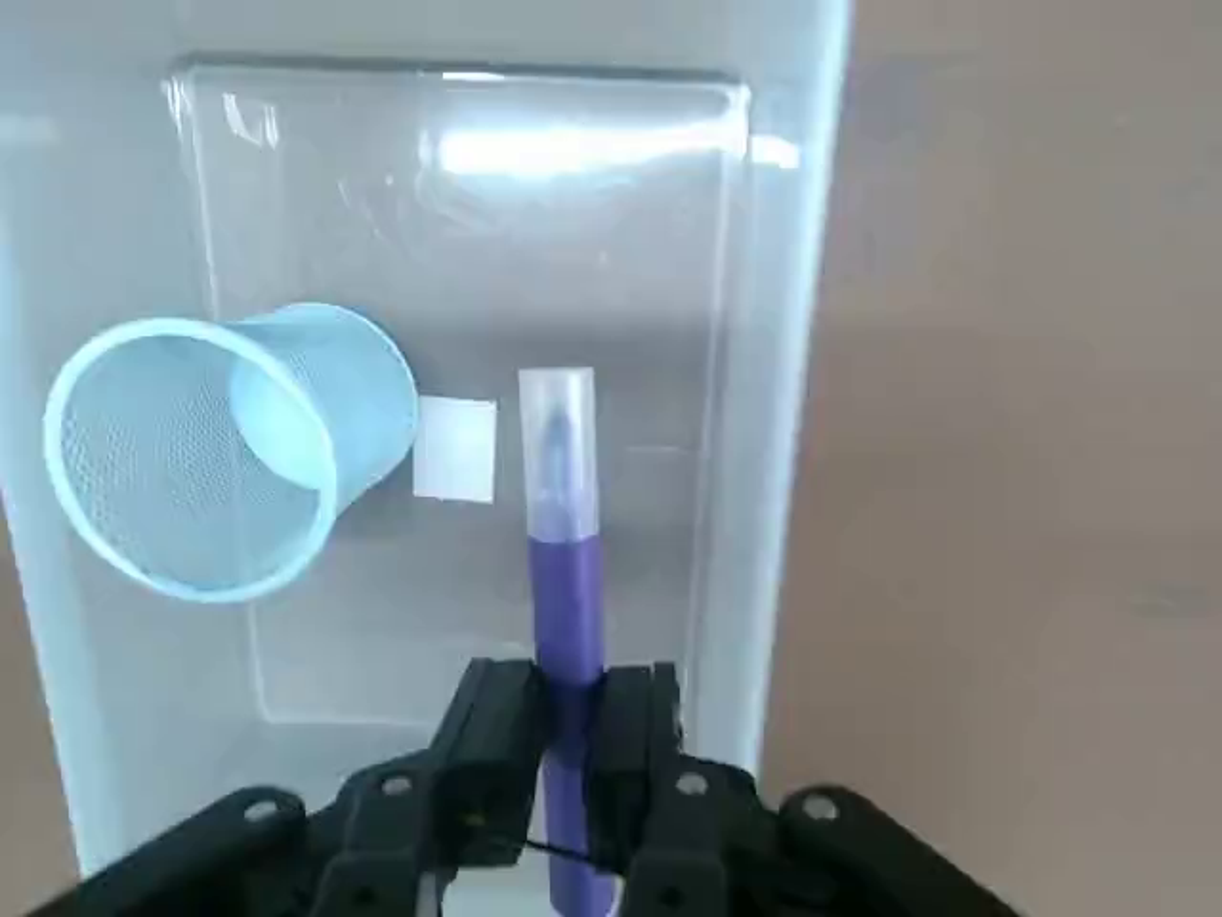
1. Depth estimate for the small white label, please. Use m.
The depth of the small white label is 0.321 metres.
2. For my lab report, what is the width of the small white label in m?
The span of the small white label from edge to edge is 0.035 metres.
